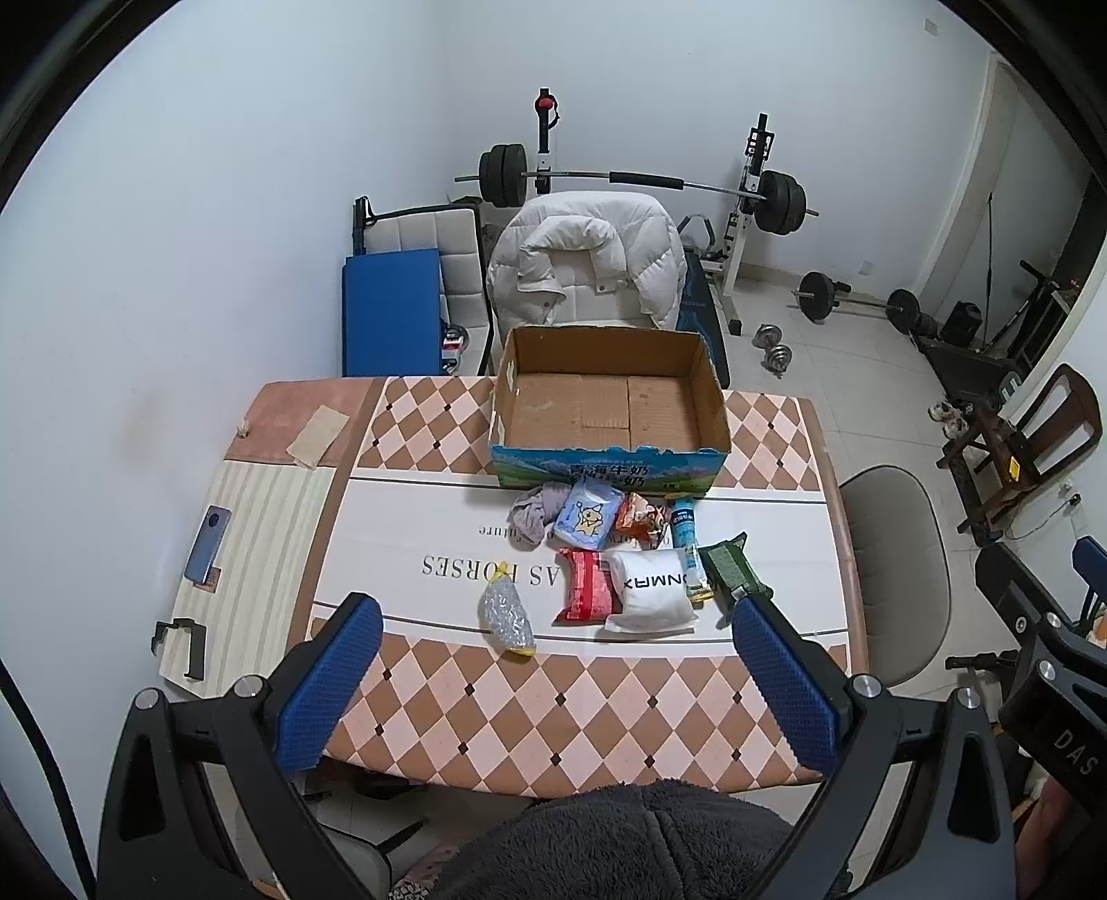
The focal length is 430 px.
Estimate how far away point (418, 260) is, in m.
1.049
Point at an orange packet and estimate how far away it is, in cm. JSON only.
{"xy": [639, 516], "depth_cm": 55.1}
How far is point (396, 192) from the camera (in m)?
1.190
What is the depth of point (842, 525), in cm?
57.4
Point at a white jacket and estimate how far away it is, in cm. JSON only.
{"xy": [589, 271], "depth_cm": 113.9}
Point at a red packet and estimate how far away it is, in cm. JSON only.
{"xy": [585, 586], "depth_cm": 51.8}
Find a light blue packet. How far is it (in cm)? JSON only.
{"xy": [589, 516], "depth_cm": 56.4}
